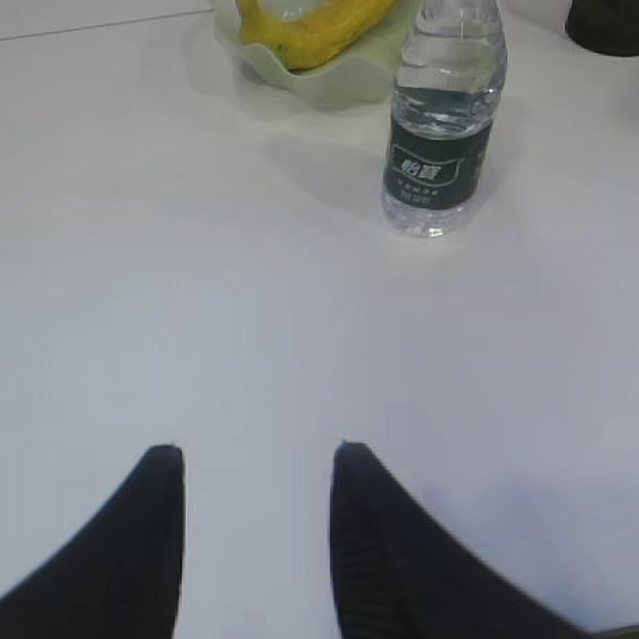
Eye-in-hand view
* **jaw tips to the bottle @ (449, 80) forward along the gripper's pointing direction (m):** 0.289
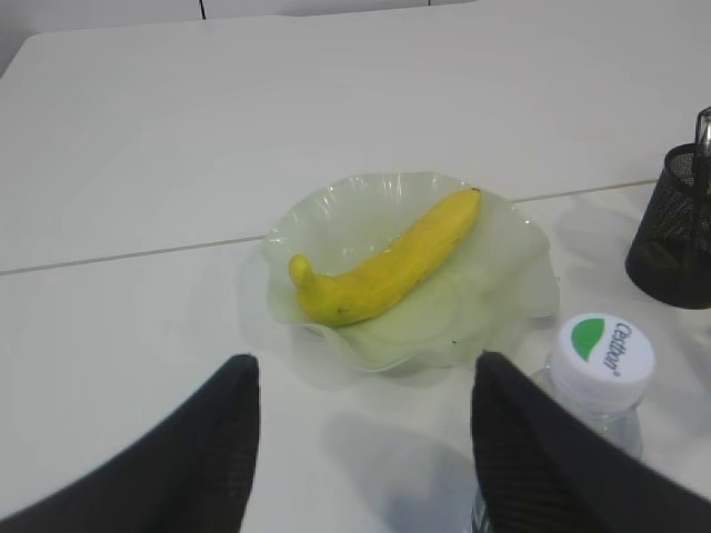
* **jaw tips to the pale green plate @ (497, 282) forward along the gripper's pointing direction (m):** 0.300
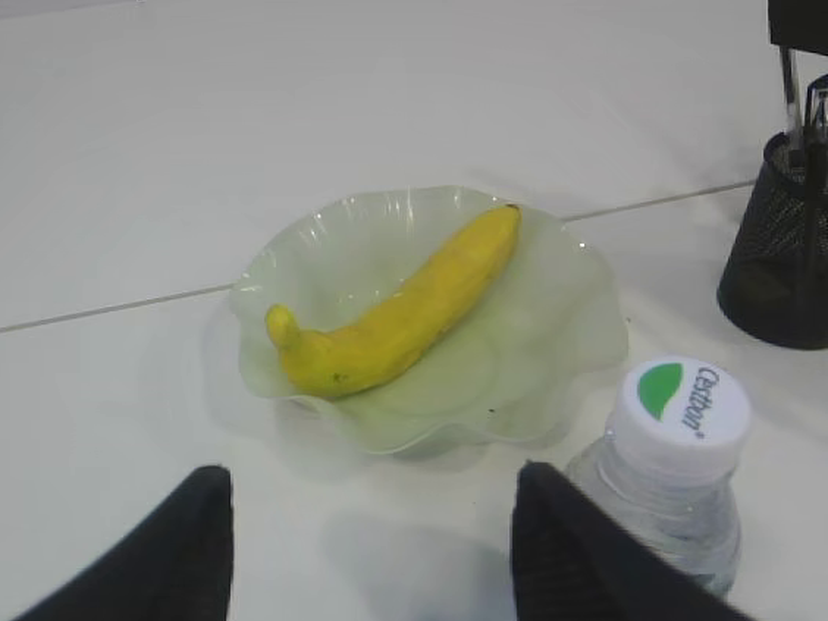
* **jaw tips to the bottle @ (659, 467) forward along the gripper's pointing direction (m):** 0.057
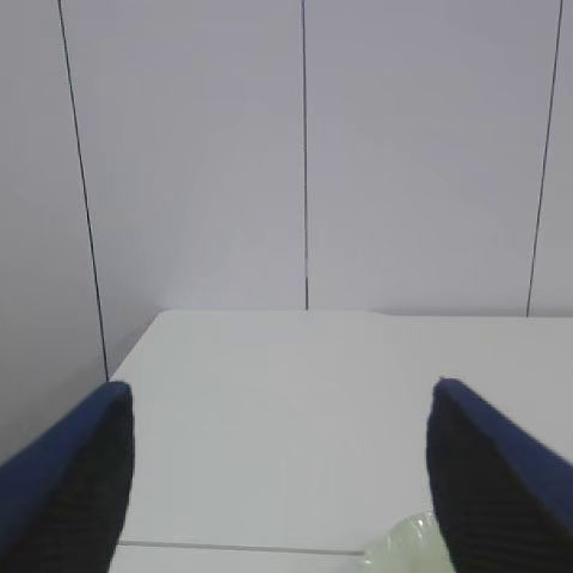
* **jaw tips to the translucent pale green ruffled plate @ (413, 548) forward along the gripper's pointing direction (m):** 0.269
